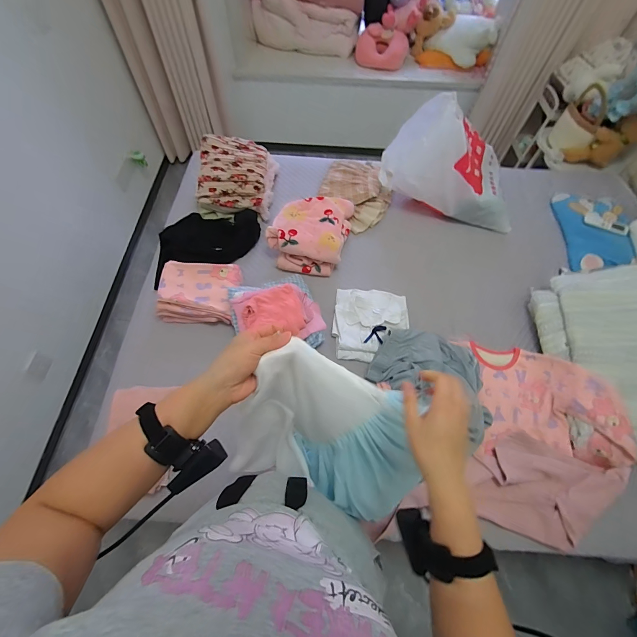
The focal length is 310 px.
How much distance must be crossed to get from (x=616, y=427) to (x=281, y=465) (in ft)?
2.91

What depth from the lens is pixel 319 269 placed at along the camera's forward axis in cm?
111.9

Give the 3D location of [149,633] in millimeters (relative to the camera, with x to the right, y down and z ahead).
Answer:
(-103, 191, 180)

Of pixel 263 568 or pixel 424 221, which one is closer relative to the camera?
pixel 263 568

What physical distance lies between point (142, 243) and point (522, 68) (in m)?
2.23

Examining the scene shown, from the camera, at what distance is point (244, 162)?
46.69 inches

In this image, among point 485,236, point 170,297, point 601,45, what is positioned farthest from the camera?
point 601,45

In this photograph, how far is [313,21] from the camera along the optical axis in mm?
1817

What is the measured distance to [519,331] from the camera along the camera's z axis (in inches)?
41.89

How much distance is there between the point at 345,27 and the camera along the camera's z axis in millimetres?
1818

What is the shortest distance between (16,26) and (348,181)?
1225mm

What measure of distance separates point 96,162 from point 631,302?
6.846ft

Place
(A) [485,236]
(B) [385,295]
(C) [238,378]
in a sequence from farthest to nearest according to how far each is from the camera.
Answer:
(A) [485,236] > (B) [385,295] > (C) [238,378]

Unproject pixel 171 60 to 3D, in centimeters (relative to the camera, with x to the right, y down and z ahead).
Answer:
(-78.2, -136.1, 166.9)

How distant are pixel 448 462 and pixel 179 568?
0.29 metres

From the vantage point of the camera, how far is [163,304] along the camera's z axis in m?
0.96

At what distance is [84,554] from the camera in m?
0.29

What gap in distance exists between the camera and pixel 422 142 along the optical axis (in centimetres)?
109.1

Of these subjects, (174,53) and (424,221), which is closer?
(424,221)

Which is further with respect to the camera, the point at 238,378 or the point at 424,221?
the point at 424,221

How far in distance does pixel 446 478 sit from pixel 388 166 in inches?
46.75

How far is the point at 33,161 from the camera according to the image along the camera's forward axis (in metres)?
1.10

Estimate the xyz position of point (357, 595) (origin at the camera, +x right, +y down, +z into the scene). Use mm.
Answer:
(31, 224, 245)
